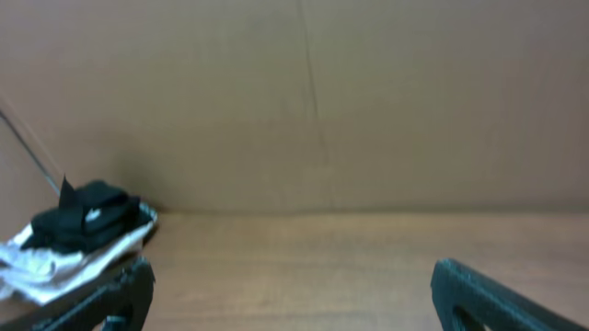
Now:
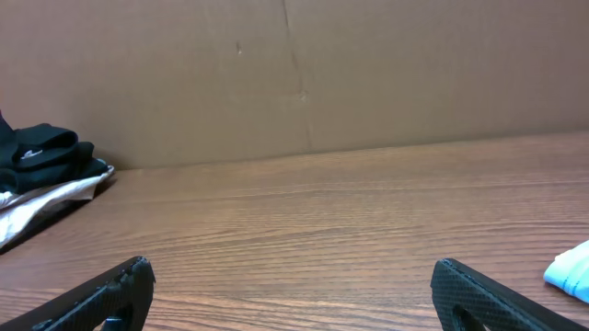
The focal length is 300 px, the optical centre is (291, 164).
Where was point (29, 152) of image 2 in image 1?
[91, 211]
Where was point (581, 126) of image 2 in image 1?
[582, 206]
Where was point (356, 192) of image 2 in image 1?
[375, 268]
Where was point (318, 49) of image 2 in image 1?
[344, 133]
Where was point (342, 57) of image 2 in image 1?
[365, 141]
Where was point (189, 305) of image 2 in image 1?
out of view
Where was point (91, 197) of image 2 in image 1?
[141, 248]
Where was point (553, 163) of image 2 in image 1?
[551, 253]
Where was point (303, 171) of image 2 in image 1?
[327, 235]
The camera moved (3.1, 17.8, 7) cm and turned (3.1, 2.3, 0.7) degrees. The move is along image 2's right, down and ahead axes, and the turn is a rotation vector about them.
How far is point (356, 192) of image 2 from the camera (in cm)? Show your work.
Match in image 1: (375, 268)
Lens distortion: small
Corrected for the turn = (375, 268) rotated by (-3.1, -2.3, -0.7) degrees = (365, 284)
Parallax in y = 284 - 192 = 92 px
Pixels from centre = 284 - 164 = 120 px
Depth = (focal length × move down - pixels from centre × move ahead) / parallax = (300 × 17.8 - 120 × 7) / 92 = (5340 - 840) / 92 = 4500 / 92 = 48.9 cm
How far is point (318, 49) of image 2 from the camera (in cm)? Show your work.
Match in image 1: (344, 133)
Lens distortion: small
Corrected for the turn = (344, 133) rotated by (-3.1, -2.3, -0.7) degrees = (331, 149)
Parallax in y = 149 - 49 = 100 px
Pixels from centre = 149 - 164 = -15 px
Depth = (focal length × move down - pixels from centre × move ahead) / parallax = (300 × 17.8 - (-15) × 7) / 100 = (5340 - (-105)) / 100 = 5445 / 100 = 54.5 cm
